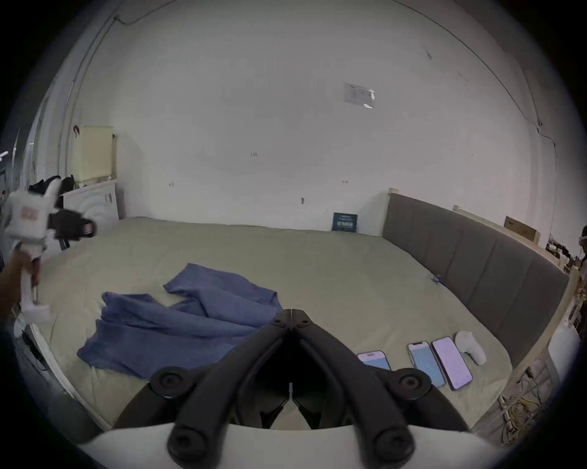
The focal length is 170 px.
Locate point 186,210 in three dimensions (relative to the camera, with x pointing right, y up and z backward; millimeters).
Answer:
(-782, 175, -1108)

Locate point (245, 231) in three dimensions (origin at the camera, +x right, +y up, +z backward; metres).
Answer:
(-0.287, 0.019, -1.008)

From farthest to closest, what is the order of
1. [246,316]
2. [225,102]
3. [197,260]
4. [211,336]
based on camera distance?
[225,102], [197,260], [246,316], [211,336]

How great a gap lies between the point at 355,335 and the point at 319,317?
10.5cm

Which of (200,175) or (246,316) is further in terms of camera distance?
(200,175)

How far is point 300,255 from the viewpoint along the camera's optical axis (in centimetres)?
76.7

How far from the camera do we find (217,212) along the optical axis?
112.3 cm

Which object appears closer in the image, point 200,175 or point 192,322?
point 192,322

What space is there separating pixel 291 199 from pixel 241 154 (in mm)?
436

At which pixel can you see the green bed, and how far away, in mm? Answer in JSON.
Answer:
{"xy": [332, 269], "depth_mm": 658}

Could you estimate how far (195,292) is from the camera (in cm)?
41.3

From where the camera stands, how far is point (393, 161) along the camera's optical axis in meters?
1.038

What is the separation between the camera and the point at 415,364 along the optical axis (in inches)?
10.25

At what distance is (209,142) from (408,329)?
1365mm

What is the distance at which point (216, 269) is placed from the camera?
58.7cm

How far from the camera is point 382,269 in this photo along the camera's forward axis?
2.143 feet

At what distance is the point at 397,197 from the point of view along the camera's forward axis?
0.953m

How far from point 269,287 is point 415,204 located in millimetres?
826
